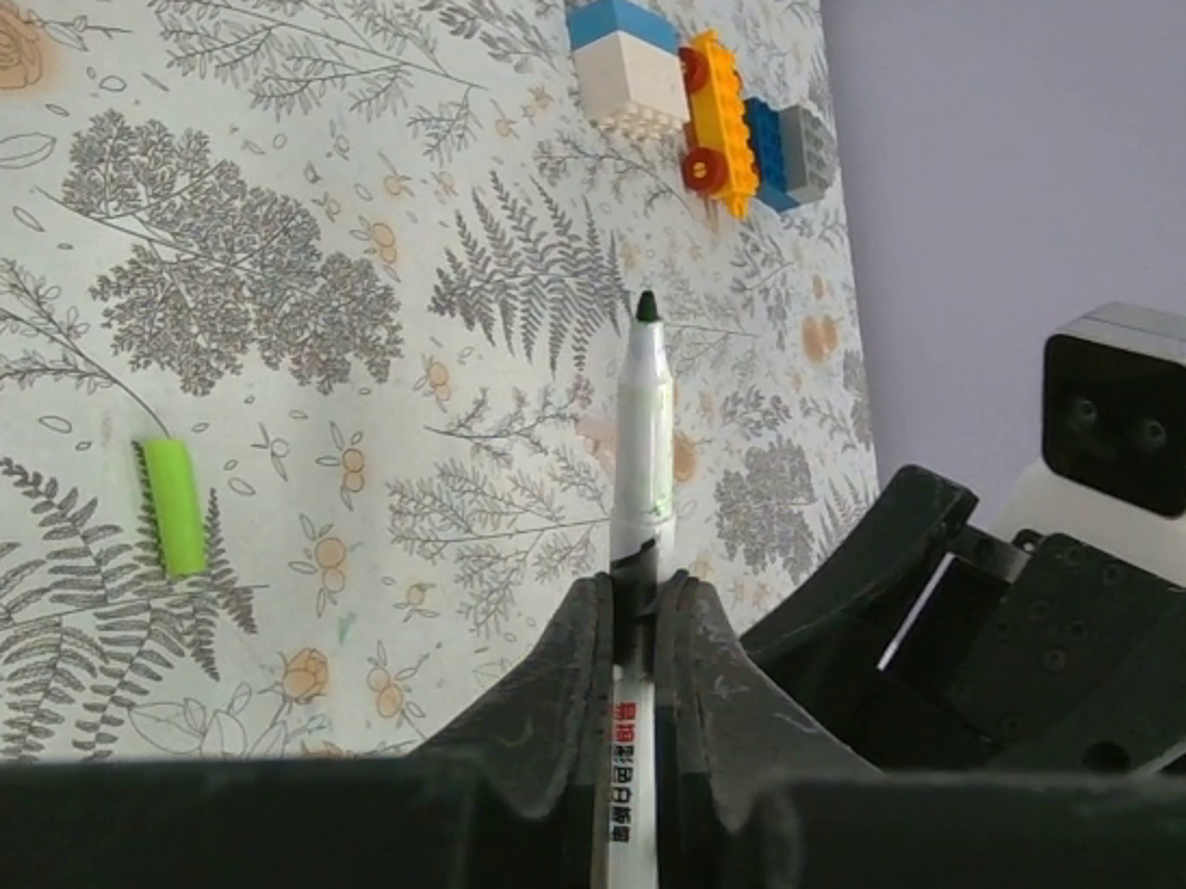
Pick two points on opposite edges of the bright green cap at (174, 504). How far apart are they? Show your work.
True span: about 4.3 cm
Edges: (162, 439), (189, 575)
Span in the image = sqrt((189 - 162)^2 + (575 - 439)^2) = 139 px
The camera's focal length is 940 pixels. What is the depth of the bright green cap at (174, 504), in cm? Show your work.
Depth = focal length * true span / span in the image = 940 * 4.3 / 139 = 29.1 cm
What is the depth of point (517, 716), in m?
0.087
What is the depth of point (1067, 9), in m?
0.771
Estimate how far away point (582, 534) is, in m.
0.463
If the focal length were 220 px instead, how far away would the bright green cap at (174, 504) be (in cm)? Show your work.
Depth = focal length * true span / span in the image = 220 * 4.3 / 139 = 6.8 cm
